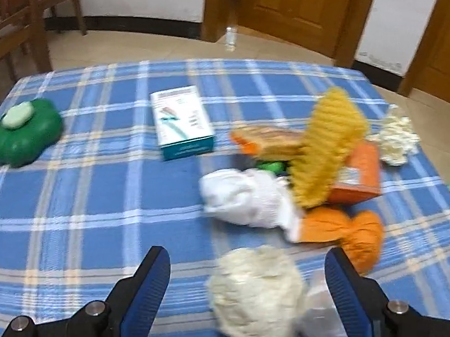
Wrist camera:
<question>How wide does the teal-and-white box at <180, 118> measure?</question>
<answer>About 5.0 cm.</answer>
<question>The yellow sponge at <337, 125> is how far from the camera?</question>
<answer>About 18.4 cm.</answer>
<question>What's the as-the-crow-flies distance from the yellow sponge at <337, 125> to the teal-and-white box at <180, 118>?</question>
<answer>About 14.8 cm.</answer>
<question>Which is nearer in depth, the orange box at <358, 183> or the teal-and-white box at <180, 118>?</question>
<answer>The orange box.</answer>
